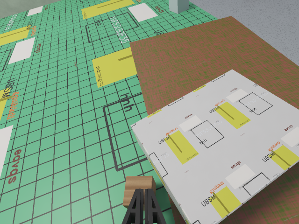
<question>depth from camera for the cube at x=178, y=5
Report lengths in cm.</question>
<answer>39.7 cm.</answer>
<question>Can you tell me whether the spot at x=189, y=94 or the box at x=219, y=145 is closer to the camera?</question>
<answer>The box at x=219, y=145.</answer>
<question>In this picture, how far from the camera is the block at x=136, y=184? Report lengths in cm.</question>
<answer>15.2 cm.</answer>
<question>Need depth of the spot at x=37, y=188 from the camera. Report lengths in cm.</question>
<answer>19.0 cm.</answer>
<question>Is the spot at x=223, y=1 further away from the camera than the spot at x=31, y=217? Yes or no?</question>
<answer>Yes.</answer>
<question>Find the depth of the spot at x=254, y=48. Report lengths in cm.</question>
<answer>28.0 cm.</answer>
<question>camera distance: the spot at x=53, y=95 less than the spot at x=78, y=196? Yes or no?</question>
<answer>No.</answer>
